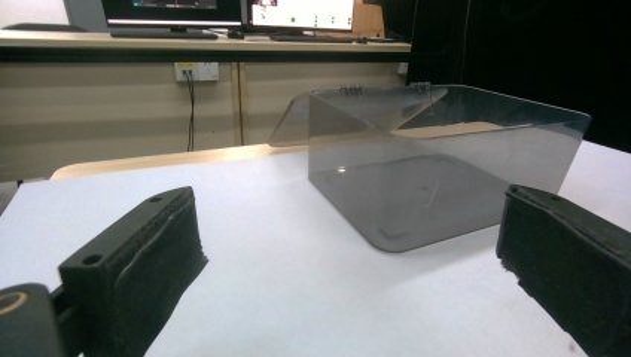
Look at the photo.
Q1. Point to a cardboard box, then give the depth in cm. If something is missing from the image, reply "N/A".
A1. N/A

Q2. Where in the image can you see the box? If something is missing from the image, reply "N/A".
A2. column 438, row 168

